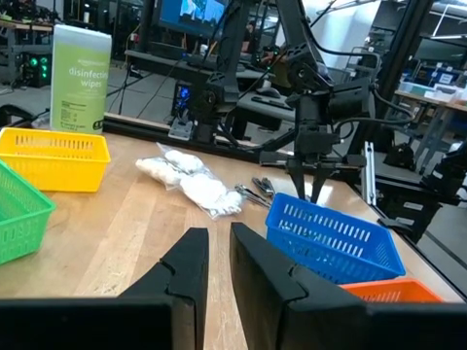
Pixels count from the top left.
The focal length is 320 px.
**Question:** Holding the camera still, in which sideways direction must the orange tray at (405, 290) be moved to be centred in the image?
**Answer:** left

**Question:** If the gripper has to reach the orange tray at (405, 290), which way should it move vertically in the image, up or down?
**Answer:** down

**Question:** Tell me which way the blue tray at (359, 242) should move sideways to be centred in the frame.
**Answer:** left

